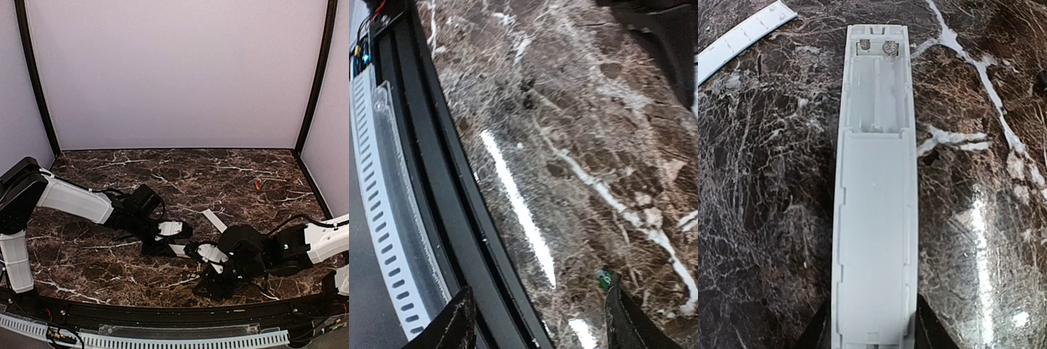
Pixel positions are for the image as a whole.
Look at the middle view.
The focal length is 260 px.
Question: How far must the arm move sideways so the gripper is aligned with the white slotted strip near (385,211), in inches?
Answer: Left 5.5 inches

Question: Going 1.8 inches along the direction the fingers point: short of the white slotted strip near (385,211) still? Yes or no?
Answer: Yes

